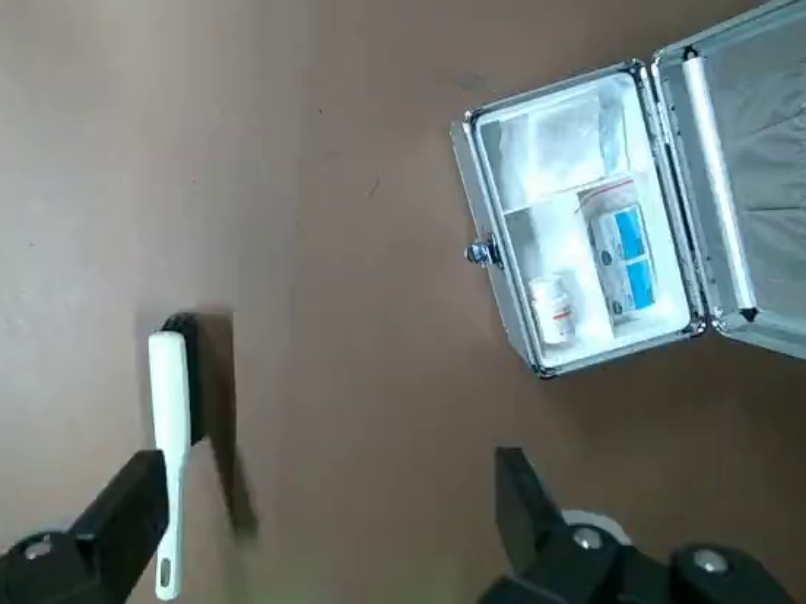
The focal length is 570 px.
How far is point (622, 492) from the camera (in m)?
0.640
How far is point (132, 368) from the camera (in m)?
0.637
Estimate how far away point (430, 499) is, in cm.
64.8
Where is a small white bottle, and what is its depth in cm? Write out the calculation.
Position in the image: (551, 298)
Opposite edges: (546, 276), (560, 343)
Size in the image = sqrt((560 - 546)^2 + (343 - 276)^2) = 68 px
True size: about 6.1 cm
Depth = focal length * true size / size in the image = 570 * 6.1 / 68 = 51.1 cm
